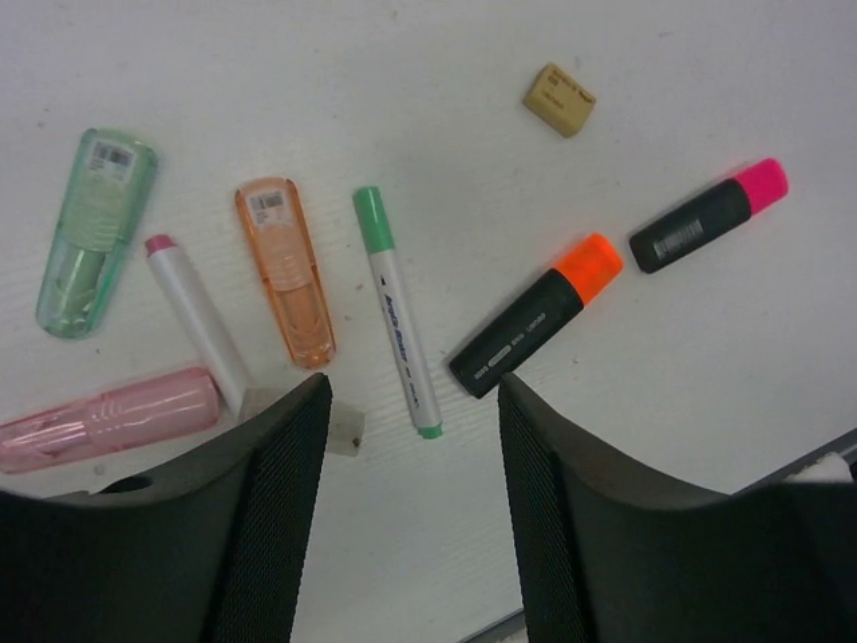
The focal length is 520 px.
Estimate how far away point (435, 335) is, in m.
0.259
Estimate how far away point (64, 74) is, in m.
0.211
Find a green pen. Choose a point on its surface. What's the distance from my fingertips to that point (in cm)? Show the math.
Where the fingertips would meet: at (408, 411), depth ≈ 14.8 cm
Green pen: at (397, 311), depth ≈ 24.6 cm
Ahead = object depth - fingertip depth = 24.6 - 14.8 = 9.8 cm
Right of the fingertips ≈ -1.1 cm
Down from the fingertips ≈ -3.1 cm
Total distance = √(ahead² + right² + down²) = √(9.8² + (-1.1)² + (-3.1)²) = 10.3 cm
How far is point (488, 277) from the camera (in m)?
0.267
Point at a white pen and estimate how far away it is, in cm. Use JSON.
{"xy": [198, 319], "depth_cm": 22.3}
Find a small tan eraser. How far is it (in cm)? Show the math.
Location: (560, 99)
Edge pixels: (534, 81), (585, 121)
Apparent span = √((585 - 534)² + (121 - 81)²) = 65 px
Physical span ≈ 3.4 cm
Distance from the camera = focal length × physical span / apparent span = 520 × 3.4 / 65 = 27.2 cm
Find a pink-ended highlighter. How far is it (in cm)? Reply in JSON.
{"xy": [710, 215], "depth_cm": 28.9}
